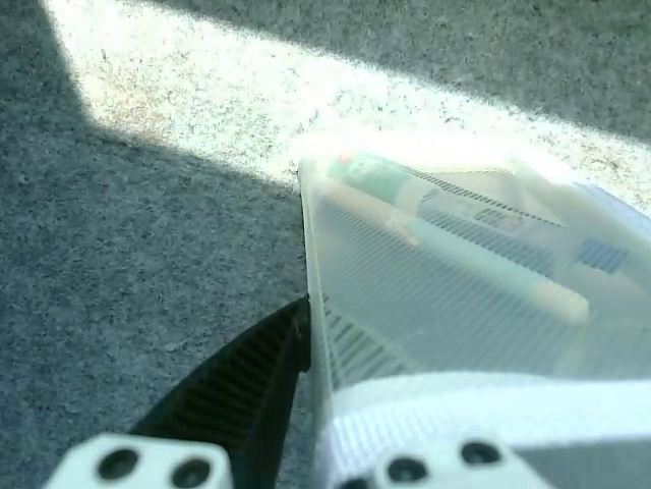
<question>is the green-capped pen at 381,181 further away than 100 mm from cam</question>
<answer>yes</answer>
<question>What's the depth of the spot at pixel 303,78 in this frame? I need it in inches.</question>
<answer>10.2 in</answer>
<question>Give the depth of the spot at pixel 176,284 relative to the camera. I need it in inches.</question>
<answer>10.2 in</answer>
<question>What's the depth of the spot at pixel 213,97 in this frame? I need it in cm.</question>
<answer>25.7 cm</answer>
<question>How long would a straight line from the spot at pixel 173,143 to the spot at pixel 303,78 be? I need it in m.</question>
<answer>0.081 m</answer>
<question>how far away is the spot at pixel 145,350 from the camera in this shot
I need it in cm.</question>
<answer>26.0 cm</answer>
